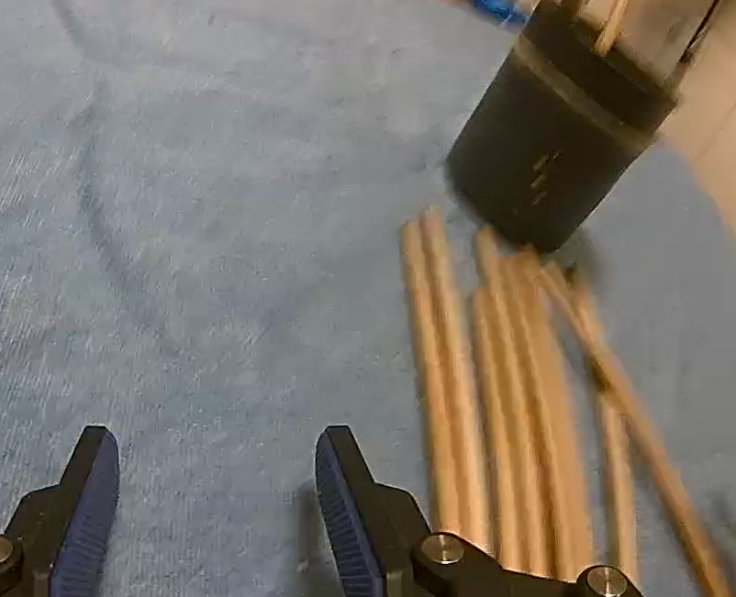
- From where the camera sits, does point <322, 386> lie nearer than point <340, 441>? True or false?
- False.
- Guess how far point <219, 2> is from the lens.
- 31.3cm.
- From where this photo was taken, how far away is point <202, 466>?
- 12.9cm.
